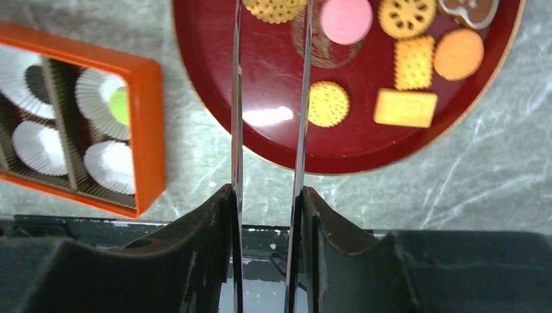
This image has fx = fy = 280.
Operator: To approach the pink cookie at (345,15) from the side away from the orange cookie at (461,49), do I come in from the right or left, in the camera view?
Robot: left
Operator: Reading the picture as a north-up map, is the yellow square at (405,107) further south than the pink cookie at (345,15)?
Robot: yes
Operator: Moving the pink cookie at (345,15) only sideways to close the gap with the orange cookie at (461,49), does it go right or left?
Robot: right
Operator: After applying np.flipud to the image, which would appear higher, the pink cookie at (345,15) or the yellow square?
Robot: the yellow square
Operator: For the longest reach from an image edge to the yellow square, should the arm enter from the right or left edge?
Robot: left
